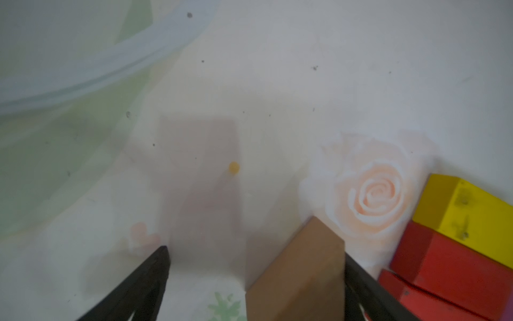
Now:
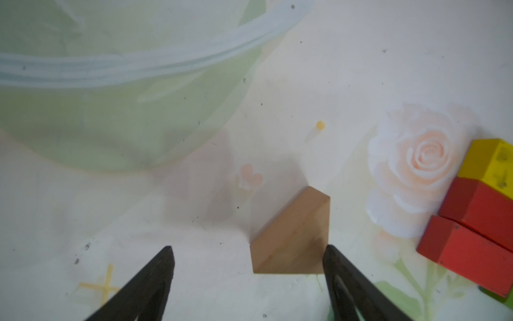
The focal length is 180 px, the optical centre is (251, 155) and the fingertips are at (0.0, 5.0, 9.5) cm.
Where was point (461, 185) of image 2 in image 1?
[415, 233]
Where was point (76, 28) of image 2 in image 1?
out of view
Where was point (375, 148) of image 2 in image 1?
[308, 190]
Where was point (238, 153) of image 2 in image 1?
[125, 210]
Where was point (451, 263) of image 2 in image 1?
out of view
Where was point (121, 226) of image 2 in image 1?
out of view
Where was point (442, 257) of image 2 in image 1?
out of view
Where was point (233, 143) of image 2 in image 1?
[118, 197]
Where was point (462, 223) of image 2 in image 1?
[414, 285]
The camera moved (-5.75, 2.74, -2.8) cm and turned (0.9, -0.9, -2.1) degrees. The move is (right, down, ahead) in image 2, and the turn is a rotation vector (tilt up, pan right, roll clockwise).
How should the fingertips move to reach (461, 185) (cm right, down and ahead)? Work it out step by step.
Match in image 1: (415, 233)
Lens distortion: small
Corrected for the turn = (415, 233) rotated by (-0.9, 0.9, 2.1) degrees = (418, 244)
Parallax in y = 244 - 185 = 59 px
Pixels from centre = 244 - 155 = 89 px
Depth = (focal length * move down - pixels from centre * move ahead) / parallax = (180 * 2.74 - 89 * (-2.8)) / 59 = (493.2 - (-249.2)) / 59 = 742.4 / 59 = 12.6 cm
Right of the camera = (x - centre x) * depth / focal length = (461 - 251) * 12.6 / 180 = 14.7 cm
Down from the camera = (y - centre y) * depth / focal length = (185 - 155) * 12.6 / 180 = 2.1 cm
Offset = (right, down, depth) - fingertips = (14.7, 2.1, 12.6) - (0.0, 5.0, 9.5) = (14.7, -2.9, 3.1) cm
Between the fingers? no
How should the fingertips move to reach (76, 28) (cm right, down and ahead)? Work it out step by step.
Match in image 1: out of view, so can't triangulate
Depth by eye: about 11.5 cm
Right of the camera: about -11.2 cm
Down from the camera: about -7.6 cm
Offset = (right, down, depth) - fingertips = (-11.2, -7.6, 11.5) - (0.0, 5.0, 9.5) = (-11.2, -12.6, 2.0) cm
Between the fingers? no
